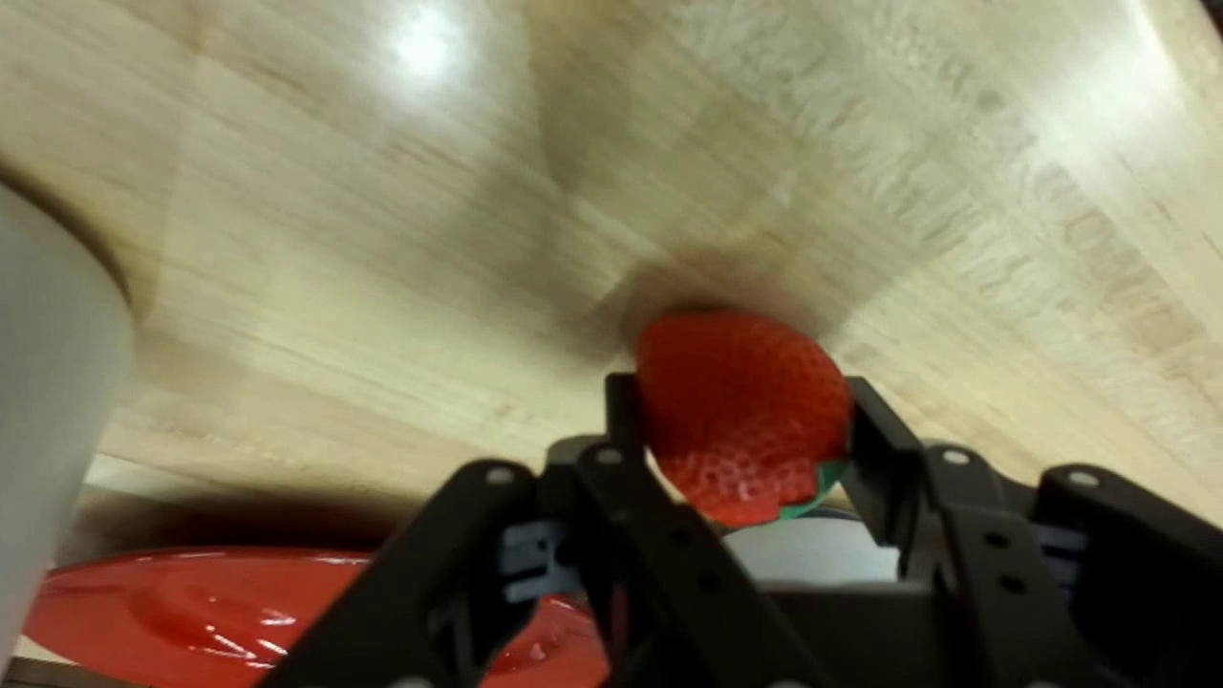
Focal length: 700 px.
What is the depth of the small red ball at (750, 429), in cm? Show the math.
Physical size ≈ 4.6 cm
Endpoints: (730, 309), (766, 521)
Size in the image = √((766 − 730)² + (521 − 309)²) = 215 px
Depth = focal length × physical size ÷ size in the image = 700 × 4.6 ÷ 215 = 15.0 cm
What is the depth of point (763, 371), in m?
0.142
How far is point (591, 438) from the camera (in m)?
0.139
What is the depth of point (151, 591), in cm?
29.5
